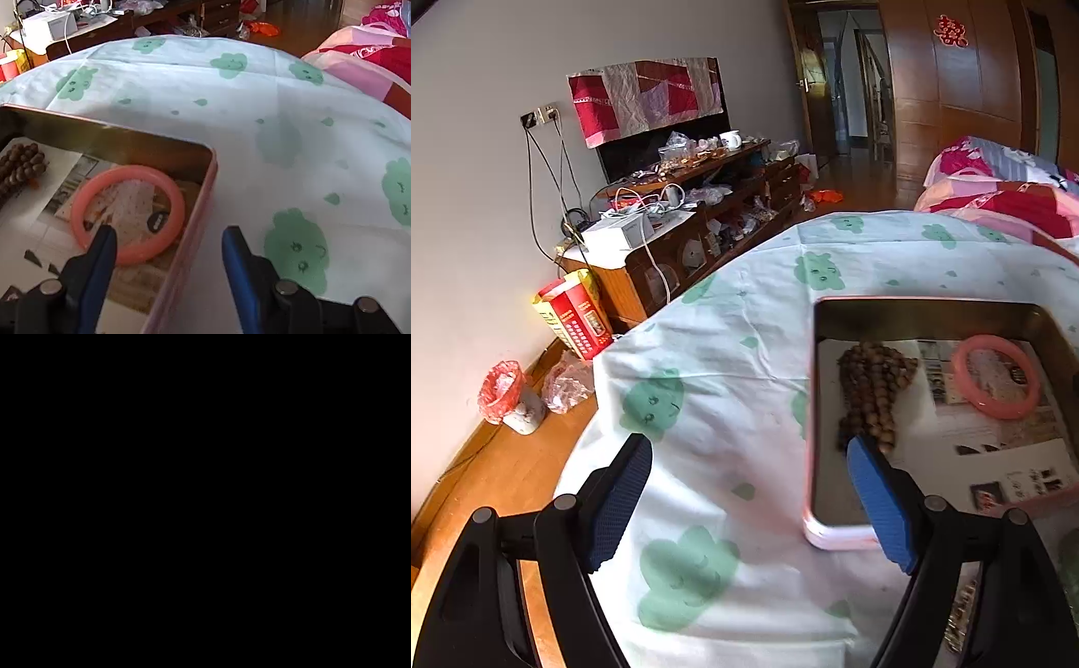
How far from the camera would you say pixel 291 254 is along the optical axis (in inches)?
6.67

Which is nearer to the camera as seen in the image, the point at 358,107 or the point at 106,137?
the point at 106,137

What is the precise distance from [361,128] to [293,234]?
14.3 centimetres

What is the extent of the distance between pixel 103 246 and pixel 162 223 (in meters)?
0.088

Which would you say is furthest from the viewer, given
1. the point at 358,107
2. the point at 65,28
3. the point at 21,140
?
the point at 65,28

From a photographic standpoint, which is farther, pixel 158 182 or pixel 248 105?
pixel 248 105

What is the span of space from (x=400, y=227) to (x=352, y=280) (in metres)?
0.066

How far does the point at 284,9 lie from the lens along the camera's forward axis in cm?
279.8

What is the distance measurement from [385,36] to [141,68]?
720 millimetres

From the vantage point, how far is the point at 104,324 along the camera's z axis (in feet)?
0.431

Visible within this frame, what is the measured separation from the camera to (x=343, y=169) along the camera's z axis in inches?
8.67

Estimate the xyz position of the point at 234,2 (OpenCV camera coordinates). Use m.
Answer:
(0.227, -1.102, 1.695)

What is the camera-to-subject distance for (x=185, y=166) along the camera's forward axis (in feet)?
0.629

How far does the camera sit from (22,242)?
0.527 ft

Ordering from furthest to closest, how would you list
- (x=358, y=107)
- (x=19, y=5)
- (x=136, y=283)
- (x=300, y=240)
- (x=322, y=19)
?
(x=322, y=19)
(x=19, y=5)
(x=358, y=107)
(x=300, y=240)
(x=136, y=283)

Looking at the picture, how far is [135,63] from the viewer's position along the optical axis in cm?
31.9

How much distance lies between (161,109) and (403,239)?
24.2 cm

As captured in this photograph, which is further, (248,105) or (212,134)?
(248,105)

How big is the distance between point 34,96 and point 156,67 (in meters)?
0.146

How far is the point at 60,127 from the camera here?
19.8cm

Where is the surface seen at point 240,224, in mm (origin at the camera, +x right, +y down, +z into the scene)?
(24, 38, 186)

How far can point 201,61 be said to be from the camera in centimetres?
32.8

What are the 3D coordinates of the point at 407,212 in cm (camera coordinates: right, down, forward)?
(16.6, 3.7, 18.7)
